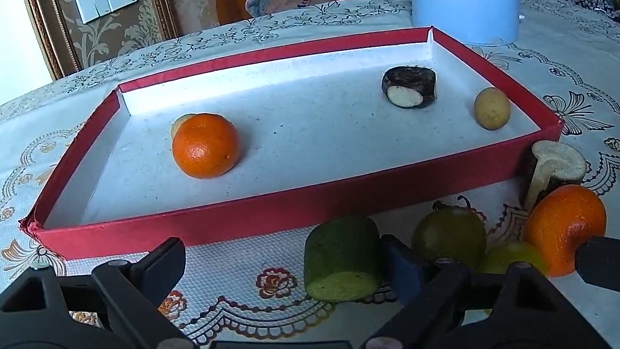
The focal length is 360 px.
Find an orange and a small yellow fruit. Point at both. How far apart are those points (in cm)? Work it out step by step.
Orange: at (206, 142), depth ~ 21.2 cm
Small yellow fruit: at (491, 103), depth ~ 21.2 cm
Offset in the image plane ~ 19.2 cm
Depth offset = 21.2 - 21.2 = 0.0 cm
Distance = sqrt(offset in the image plane**2 + depth offset**2) = sqrt(19.2**2 + 0.0**2) = 19.2 cm
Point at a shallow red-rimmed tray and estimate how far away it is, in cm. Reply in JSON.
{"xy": [346, 152], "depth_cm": 22.8}
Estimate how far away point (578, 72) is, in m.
0.273
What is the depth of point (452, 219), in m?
0.136
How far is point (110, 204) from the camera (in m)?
0.223
